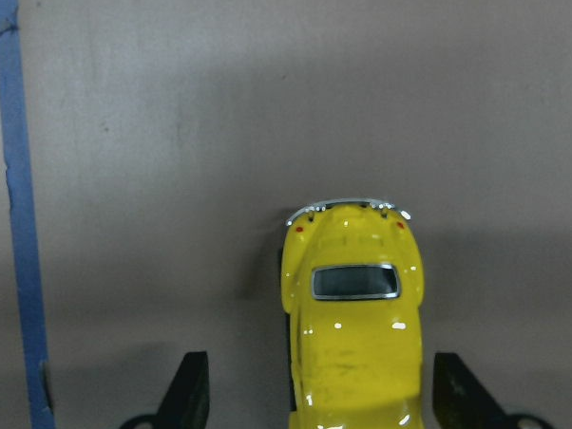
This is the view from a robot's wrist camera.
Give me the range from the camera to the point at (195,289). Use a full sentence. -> The range from the camera to the point at (195,289) is 17.1 cm.
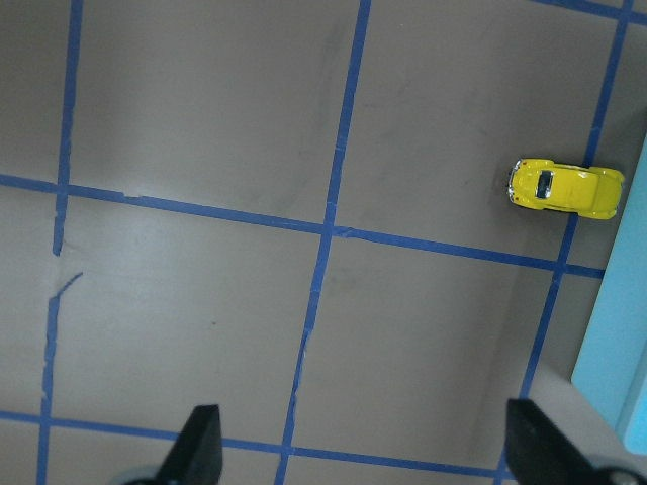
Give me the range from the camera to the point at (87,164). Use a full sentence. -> The range from the camera to the point at (87,164) is 42.7 cm.
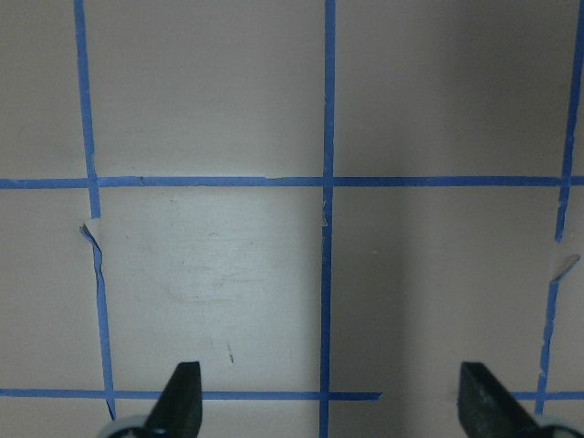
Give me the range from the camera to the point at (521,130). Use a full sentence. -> The range from the camera to the point at (521,130) is 42.2 cm.
